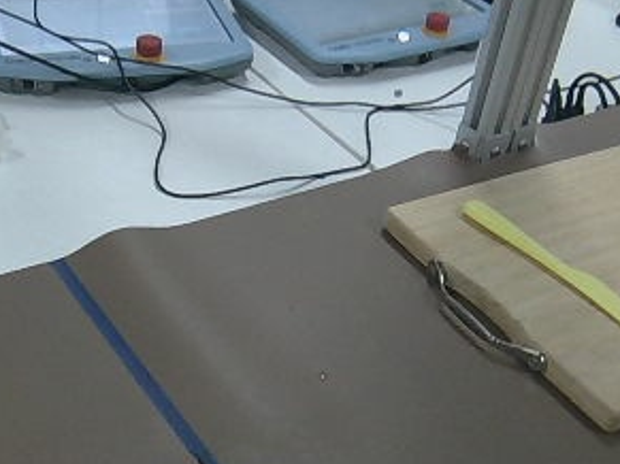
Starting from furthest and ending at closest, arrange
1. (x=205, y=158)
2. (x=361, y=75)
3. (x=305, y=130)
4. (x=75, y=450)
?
1. (x=361, y=75)
2. (x=305, y=130)
3. (x=205, y=158)
4. (x=75, y=450)

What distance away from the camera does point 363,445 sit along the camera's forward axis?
572 mm

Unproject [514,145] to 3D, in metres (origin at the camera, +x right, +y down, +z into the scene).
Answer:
(0.172, -0.071, 0.860)

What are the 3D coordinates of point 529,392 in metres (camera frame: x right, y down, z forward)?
(0.139, 0.102, 0.630)

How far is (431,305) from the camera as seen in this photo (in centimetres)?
69.1

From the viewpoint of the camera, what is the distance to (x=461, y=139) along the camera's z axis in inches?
33.33

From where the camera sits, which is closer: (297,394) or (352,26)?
(297,394)

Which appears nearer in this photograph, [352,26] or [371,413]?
[371,413]

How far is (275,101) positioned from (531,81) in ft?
1.200

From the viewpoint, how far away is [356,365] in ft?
2.063

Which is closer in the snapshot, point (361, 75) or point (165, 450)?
point (165, 450)

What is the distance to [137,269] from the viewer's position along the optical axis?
67.0 cm

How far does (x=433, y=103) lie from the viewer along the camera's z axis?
1.158m

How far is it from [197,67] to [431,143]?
0.882ft

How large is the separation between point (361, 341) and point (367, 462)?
107 mm

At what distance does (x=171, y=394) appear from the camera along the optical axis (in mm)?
585

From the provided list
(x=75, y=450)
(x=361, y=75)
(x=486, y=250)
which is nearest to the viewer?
(x=75, y=450)

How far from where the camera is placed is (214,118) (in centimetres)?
107.4

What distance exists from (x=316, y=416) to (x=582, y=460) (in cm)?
16.0

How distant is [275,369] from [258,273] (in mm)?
98

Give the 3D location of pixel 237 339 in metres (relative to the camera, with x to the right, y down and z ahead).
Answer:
(-0.047, 0.069, 0.634)

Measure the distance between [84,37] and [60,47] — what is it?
0.037 m

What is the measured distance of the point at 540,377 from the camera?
2.109 feet
